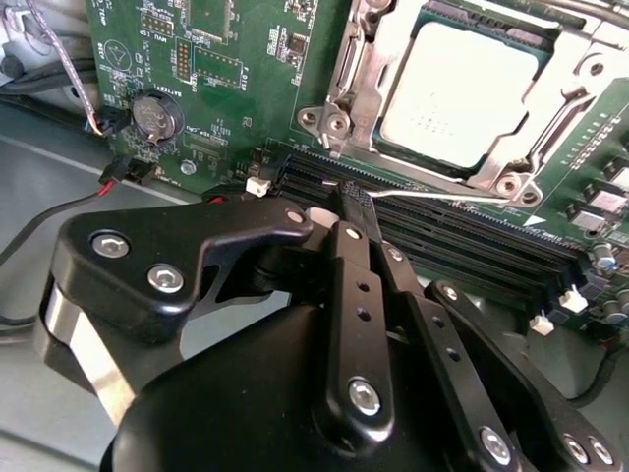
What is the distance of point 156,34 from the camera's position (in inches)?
5.93

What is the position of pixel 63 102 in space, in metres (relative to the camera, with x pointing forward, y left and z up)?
(0.205, 0.133, 0.070)

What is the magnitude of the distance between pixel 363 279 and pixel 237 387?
44 millimetres

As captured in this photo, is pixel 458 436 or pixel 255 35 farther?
pixel 255 35

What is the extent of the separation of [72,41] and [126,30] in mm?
50

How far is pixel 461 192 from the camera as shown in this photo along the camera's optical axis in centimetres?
15.9

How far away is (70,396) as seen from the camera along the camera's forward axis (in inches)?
5.03

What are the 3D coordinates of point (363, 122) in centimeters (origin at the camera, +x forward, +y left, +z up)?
(14.4, -1.8, 4.1)

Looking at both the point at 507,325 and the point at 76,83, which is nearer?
the point at 76,83

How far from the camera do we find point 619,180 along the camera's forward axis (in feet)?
0.442

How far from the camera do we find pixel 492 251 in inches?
6.80

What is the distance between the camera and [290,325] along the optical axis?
83mm

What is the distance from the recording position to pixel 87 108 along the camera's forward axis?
0.158 meters

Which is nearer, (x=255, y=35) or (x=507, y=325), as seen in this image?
(x=255, y=35)

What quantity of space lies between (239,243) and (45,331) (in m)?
0.045

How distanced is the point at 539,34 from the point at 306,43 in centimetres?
7.5

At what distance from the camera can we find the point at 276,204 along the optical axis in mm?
117

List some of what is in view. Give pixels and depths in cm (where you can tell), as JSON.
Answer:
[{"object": "thin wire locking lever", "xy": [442, 198]}, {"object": "coin battery", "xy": [157, 117], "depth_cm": 16.9}, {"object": "silver cpu cover", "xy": [359, 79], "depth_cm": 13.6}]
